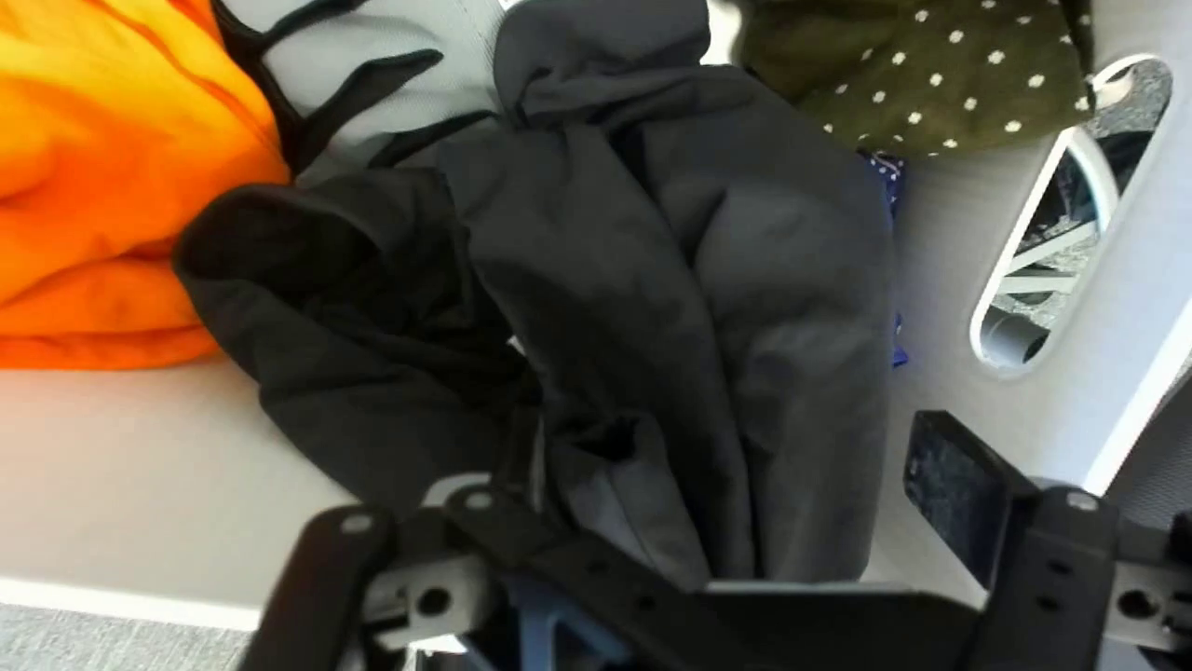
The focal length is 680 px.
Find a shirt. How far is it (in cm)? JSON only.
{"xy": [690, 280], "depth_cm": 19.5}
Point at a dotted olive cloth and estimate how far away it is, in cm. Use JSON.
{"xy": [930, 74], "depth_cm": 20.8}
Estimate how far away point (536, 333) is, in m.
0.199
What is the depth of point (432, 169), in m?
0.228
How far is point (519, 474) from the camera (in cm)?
12.6
